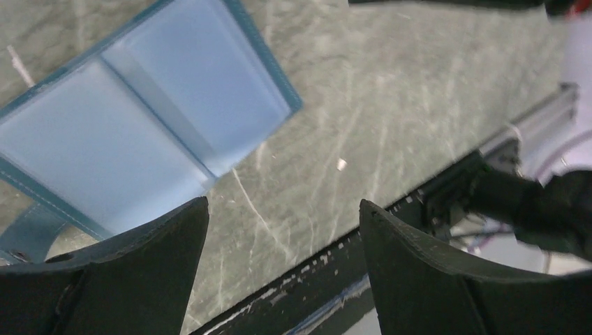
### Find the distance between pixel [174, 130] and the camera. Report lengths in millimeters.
178 mm

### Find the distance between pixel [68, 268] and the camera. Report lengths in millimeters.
64 mm

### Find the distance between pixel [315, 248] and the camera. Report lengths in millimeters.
283 mm

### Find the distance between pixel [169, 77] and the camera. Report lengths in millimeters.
169 mm

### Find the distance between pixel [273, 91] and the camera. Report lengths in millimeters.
203 mm

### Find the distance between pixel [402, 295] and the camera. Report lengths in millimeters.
89 mm

